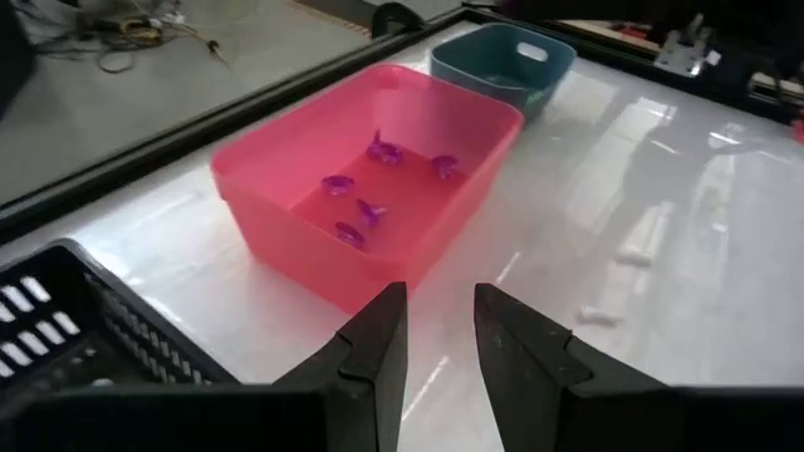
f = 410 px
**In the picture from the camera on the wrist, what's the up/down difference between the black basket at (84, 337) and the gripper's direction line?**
Down 6.4 centimetres.

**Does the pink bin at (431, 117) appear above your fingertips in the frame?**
Yes.

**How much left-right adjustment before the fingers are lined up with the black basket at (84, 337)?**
Left 17.1 centimetres.

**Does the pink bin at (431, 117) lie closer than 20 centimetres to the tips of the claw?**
No.

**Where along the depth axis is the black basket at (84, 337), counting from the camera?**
About 20.2 centimetres.

